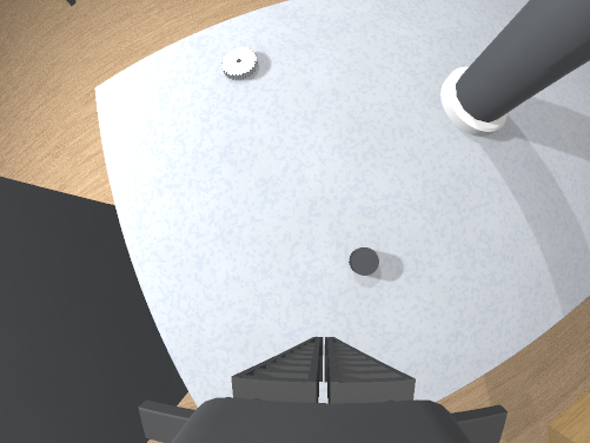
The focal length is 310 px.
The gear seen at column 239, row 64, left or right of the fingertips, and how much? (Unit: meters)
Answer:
0.097 metres left.
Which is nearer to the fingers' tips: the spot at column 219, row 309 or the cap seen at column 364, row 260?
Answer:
The cap seen at column 364, row 260.
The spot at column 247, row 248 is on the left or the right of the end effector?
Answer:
Left.
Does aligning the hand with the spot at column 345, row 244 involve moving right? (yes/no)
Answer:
Yes.
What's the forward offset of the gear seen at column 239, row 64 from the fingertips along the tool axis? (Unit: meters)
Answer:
0.148 metres.
